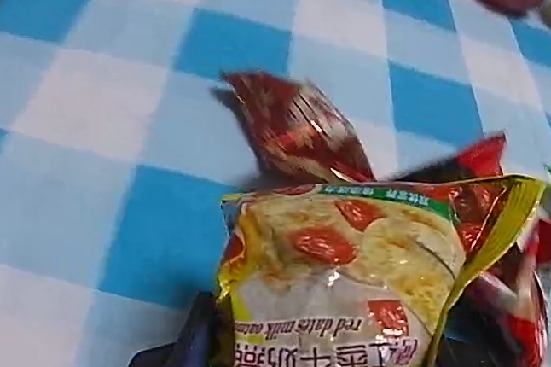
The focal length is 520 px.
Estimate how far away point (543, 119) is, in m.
0.307
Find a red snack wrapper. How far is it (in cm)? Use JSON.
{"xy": [298, 131], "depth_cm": 19.9}
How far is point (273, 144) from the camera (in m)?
0.196
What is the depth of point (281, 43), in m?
0.271
